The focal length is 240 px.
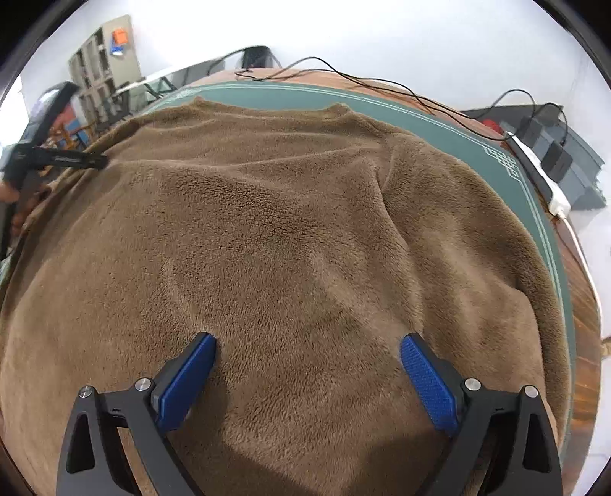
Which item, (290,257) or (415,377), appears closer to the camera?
(415,377)

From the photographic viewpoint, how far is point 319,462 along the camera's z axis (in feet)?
0.264

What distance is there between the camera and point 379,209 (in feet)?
0.475

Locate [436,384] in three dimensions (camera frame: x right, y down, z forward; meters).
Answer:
(0.048, 0.043, 0.070)

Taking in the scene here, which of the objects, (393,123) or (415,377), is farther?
(393,123)

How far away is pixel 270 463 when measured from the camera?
79mm

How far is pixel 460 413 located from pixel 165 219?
7.84 inches

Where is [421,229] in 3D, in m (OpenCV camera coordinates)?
(0.072, -0.024, 0.136)

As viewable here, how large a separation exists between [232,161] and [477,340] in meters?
0.223

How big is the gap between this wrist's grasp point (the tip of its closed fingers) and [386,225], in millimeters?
79

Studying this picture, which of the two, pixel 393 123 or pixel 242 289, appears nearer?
pixel 242 289

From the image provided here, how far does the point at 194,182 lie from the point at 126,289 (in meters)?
0.096

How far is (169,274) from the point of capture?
4.94 inches

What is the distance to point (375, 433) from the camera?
0.086m

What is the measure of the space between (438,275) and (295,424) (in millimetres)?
107

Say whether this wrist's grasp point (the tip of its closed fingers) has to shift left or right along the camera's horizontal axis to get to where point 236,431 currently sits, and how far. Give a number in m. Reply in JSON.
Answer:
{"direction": "left", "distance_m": 0.034}

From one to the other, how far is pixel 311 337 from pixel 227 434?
2.53 inches

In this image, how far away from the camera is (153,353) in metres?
0.101

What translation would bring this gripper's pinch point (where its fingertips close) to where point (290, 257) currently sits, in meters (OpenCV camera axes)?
(-0.011, -0.042, 0.004)

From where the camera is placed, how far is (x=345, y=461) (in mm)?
81

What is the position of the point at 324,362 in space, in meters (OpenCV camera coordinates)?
(0.008, 0.044, 0.104)

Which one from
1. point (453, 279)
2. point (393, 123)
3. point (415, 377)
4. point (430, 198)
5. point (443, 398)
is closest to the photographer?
point (443, 398)

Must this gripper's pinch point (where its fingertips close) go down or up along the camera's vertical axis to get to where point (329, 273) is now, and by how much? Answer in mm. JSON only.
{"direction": "up", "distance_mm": 33}

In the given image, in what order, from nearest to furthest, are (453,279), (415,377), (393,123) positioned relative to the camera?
(415,377) < (453,279) < (393,123)

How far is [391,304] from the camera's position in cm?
11.7

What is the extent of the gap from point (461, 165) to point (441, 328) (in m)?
0.119

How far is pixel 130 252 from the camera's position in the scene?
0.134 meters
